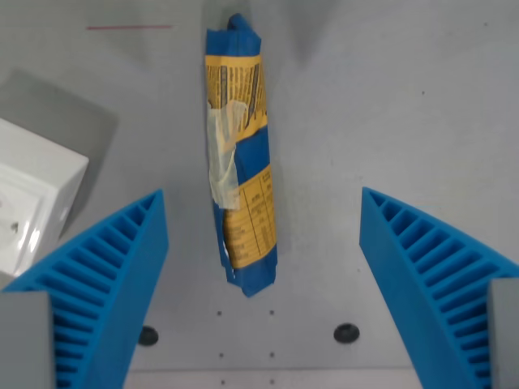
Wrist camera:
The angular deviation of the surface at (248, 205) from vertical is 47°.
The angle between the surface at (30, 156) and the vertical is 2°.
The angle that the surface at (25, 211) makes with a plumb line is 88°.
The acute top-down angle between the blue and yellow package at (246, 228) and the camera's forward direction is 5°.
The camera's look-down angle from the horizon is 67°.
